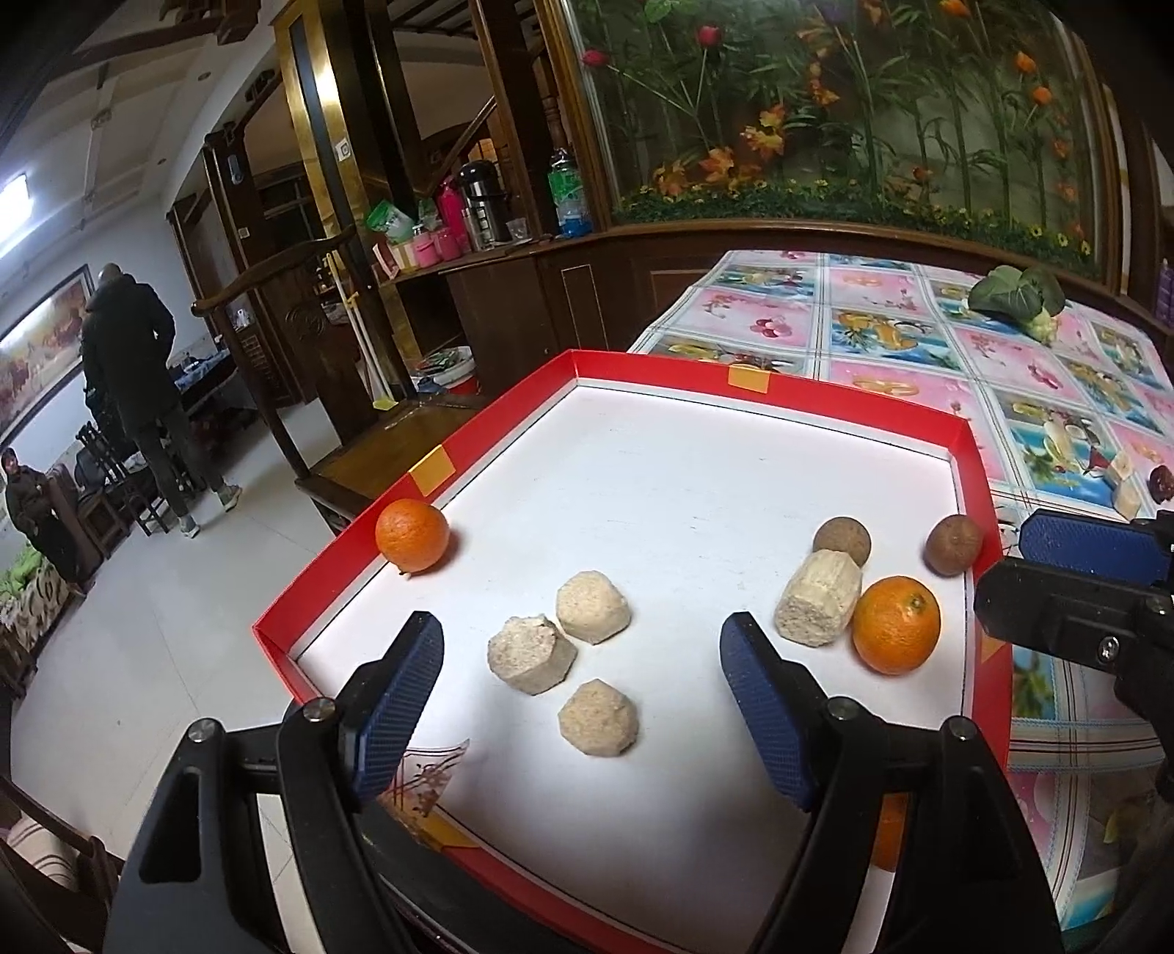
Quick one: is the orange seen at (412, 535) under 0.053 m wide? yes
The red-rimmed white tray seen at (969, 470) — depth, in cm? The camera is separated from the red-rimmed white tray seen at (969, 470) by 16.0 cm.
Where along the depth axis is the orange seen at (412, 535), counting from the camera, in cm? Seen from the camera, the orange seen at (412, 535) lies at a depth of 18.2 cm.
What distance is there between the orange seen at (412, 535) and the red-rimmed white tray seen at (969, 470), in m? The real-world distance between the orange seen at (412, 535) and the red-rimmed white tray seen at (969, 470) is approximately 0.262 m.
